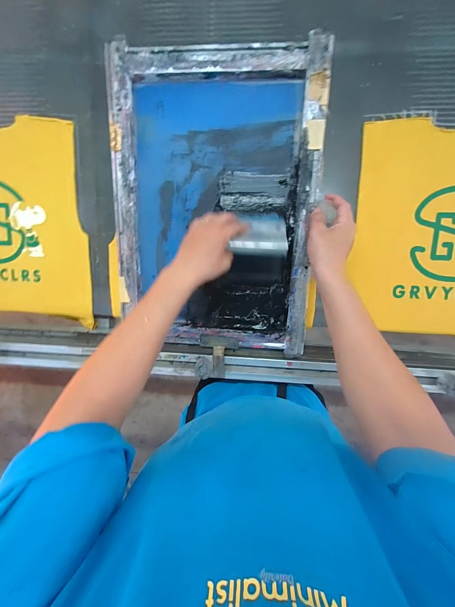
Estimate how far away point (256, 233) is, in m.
0.449
